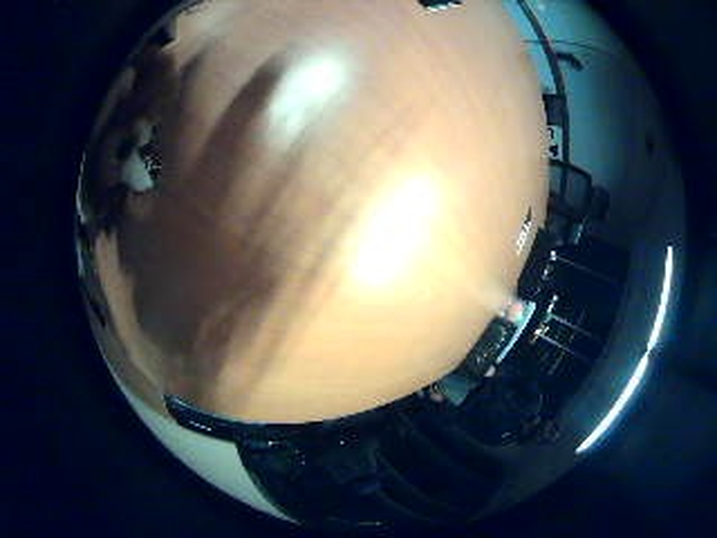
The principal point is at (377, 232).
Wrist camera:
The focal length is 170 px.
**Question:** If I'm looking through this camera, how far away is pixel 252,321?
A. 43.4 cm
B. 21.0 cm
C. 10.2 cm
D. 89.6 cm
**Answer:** C

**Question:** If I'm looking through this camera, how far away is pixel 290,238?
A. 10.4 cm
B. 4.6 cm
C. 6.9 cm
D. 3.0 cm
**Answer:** A

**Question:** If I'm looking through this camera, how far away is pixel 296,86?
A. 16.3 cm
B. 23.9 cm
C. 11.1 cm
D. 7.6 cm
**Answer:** D

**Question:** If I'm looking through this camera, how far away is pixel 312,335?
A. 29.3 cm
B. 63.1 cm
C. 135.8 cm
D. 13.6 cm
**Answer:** D

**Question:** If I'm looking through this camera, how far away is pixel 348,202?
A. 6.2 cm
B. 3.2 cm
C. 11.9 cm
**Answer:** C

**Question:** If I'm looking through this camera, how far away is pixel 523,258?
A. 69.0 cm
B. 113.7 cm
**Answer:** A

